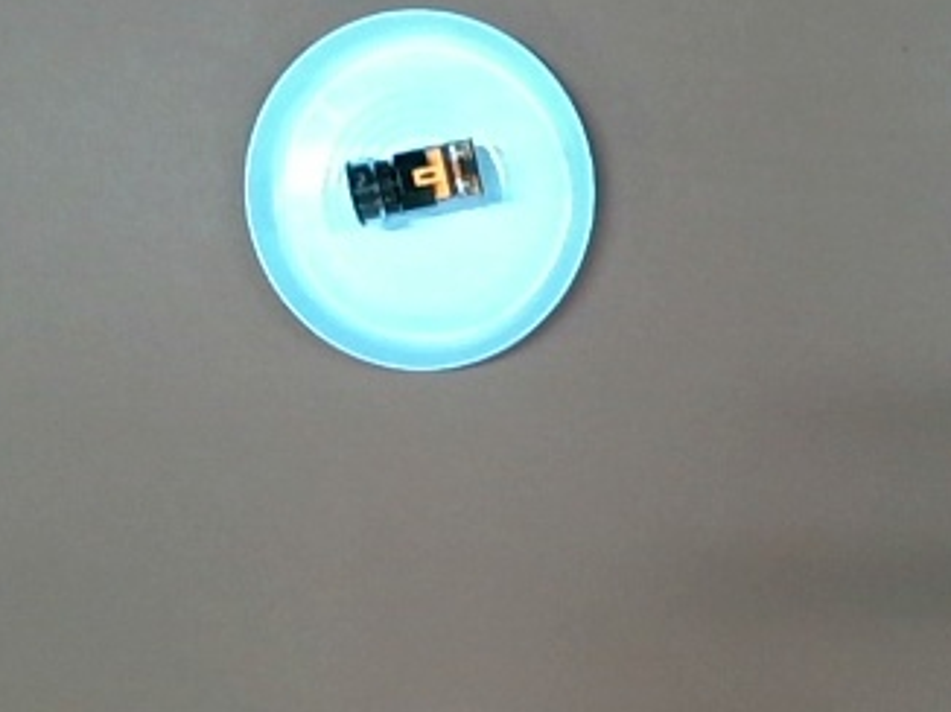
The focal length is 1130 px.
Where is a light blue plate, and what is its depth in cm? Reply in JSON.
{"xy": [433, 293], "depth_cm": 61.5}
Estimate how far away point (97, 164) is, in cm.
61.3
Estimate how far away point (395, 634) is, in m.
0.657
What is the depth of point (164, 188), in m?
0.614
